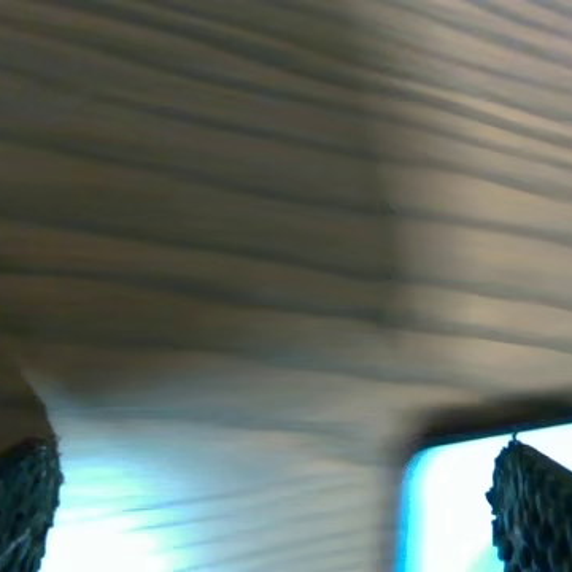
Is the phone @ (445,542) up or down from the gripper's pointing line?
Down.
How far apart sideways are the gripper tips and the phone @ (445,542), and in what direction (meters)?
Right 0.046 m.
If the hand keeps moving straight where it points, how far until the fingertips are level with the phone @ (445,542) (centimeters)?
2.4 cm.
